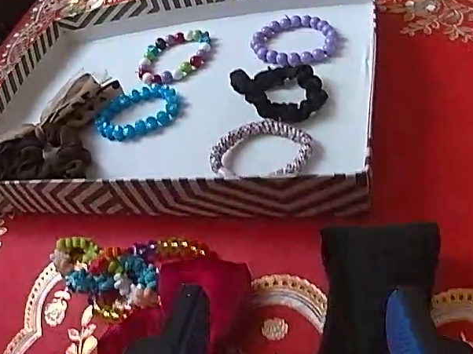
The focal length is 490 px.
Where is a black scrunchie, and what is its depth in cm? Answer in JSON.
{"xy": [253, 89], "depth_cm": 31.4}
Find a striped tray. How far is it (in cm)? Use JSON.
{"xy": [257, 195], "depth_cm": 25.1}
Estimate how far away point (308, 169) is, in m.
0.28
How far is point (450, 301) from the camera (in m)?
0.22
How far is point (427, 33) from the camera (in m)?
0.35
